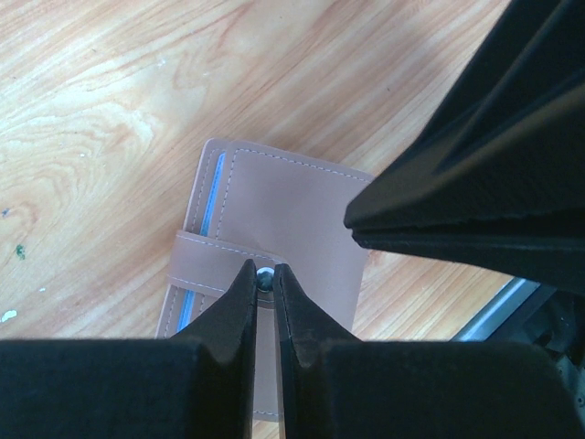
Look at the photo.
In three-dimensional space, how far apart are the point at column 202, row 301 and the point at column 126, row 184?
about 5.9 centimeters
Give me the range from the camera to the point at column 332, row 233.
about 18.3 centimeters
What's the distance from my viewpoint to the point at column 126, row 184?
about 16.3 centimeters
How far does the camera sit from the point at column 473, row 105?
about 9.6 centimeters
